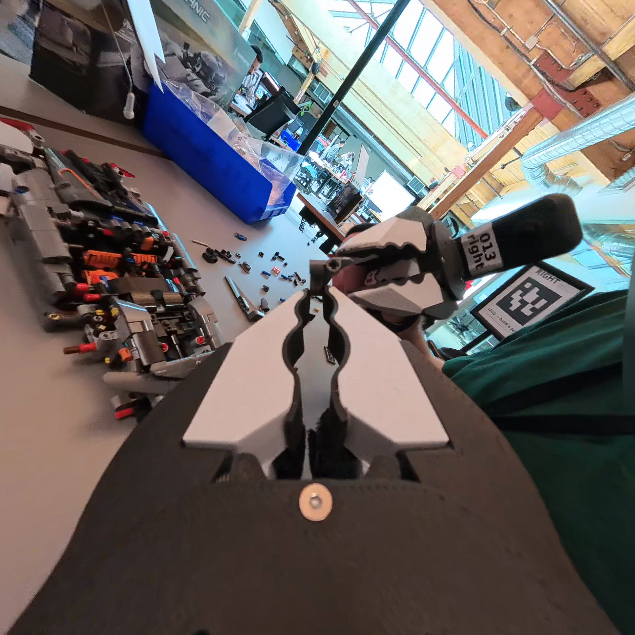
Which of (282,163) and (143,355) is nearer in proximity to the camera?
(143,355)

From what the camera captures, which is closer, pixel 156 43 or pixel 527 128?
pixel 156 43

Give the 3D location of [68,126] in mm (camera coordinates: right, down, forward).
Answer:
(-356, -273, 381)

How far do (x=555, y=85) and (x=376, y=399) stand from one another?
4727 mm

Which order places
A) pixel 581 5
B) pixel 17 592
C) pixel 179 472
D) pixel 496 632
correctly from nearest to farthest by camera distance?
1. pixel 496 632
2. pixel 179 472
3. pixel 17 592
4. pixel 581 5

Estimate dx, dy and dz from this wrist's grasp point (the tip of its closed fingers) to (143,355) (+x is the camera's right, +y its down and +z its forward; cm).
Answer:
(-11.6, 4.1, 2.6)

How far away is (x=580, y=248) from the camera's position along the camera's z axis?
4014 millimetres

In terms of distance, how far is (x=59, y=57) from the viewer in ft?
1.283

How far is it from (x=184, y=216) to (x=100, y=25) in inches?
8.21

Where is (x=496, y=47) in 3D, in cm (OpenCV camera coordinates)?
(208.2, -313.7, 309.1)

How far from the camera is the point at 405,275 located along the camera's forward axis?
22.6 centimetres

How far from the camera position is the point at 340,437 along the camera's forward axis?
0.075m

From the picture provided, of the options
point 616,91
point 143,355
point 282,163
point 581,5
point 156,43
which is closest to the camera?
point 143,355

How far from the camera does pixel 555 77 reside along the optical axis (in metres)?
2.981

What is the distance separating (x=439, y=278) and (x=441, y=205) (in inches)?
165.11

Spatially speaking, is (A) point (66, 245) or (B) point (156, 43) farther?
(B) point (156, 43)

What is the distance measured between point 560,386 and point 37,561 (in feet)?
1.311

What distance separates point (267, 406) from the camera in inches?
2.81

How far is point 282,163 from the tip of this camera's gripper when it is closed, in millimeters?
662

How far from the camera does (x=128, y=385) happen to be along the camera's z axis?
167 mm

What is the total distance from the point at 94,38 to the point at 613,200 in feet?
14.631

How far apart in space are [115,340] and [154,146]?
53.6 cm

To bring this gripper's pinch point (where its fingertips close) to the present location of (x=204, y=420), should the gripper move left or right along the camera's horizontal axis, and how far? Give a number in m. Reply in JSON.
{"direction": "left", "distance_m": 0.029}

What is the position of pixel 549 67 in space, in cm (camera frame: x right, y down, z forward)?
(259.3, -279.3, 297.4)

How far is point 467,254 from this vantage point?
0.810 ft

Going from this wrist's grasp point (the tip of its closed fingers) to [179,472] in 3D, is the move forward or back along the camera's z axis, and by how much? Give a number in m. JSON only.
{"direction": "back", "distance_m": 0.094}

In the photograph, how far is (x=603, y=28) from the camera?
2.529 m
